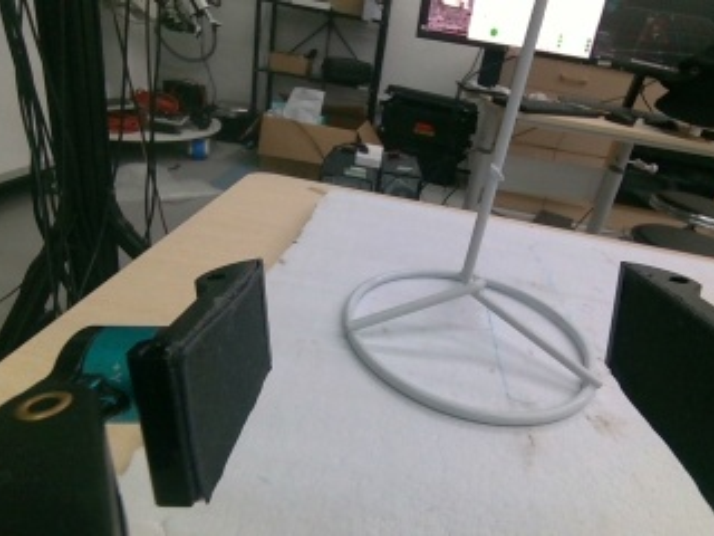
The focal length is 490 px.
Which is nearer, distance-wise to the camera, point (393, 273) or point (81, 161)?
point (393, 273)

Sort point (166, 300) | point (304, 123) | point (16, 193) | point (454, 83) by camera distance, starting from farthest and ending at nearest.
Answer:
point (454, 83)
point (304, 123)
point (16, 193)
point (166, 300)

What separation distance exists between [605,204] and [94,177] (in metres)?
1.88

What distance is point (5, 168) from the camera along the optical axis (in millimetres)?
1944

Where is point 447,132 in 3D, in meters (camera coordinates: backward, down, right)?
(-2.704, -0.761, 0.513)

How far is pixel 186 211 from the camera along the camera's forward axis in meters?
2.08

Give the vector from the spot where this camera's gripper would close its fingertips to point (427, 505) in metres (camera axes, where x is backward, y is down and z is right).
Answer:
(-0.056, 0.076, 0.007)

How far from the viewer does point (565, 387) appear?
236mm

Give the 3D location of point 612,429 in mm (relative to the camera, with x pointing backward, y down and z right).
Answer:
(-212, 74, 117)

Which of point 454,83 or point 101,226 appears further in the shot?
point 454,83

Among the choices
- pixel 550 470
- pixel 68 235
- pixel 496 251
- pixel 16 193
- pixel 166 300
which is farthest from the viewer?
pixel 16 193

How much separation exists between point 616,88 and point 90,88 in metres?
2.41

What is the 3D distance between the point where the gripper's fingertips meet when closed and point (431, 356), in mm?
142

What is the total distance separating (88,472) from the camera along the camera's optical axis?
0.163ft

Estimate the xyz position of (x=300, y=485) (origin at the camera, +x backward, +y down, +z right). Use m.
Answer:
(-0.171, 0.076, -0.020)

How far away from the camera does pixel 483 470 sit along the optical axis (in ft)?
0.60

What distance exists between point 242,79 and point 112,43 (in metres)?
0.83

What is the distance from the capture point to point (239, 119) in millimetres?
3105

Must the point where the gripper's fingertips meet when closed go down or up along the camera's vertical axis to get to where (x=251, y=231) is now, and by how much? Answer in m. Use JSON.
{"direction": "up", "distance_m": 0.037}

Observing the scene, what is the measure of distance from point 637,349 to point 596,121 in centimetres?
167.1

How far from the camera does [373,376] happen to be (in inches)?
9.03

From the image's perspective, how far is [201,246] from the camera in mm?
365

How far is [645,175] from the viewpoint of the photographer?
8.383 ft

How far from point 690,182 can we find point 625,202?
1.530ft

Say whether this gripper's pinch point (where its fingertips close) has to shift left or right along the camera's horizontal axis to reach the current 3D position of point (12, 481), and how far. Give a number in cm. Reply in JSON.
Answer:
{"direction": "left", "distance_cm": 5.1}

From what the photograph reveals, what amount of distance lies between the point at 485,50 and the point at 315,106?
1.16 metres

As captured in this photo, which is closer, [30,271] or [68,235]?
[30,271]
